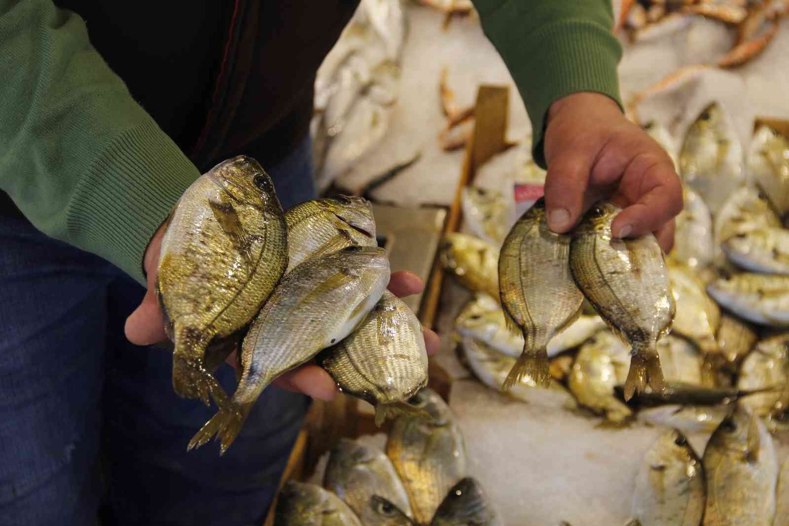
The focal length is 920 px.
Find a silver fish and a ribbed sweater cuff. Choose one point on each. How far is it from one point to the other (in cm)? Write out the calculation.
Silver fish: pixel (302, 325), depth ≈ 62.8 cm
Ribbed sweater cuff: pixel (128, 196), depth ≈ 63.7 cm
Difference in the image plane ≈ 15.0 cm
Depth difference = 63.7 − 62.8 = 0.9 cm
Total distance = √(difference in the image plane² + depth difference²) = √(15.0² + 0.9²) = 15.0 cm
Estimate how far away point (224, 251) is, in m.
0.619
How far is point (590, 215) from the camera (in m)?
0.773
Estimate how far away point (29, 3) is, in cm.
65.5
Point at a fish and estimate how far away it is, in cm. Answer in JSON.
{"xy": [218, 267], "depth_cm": 61.2}
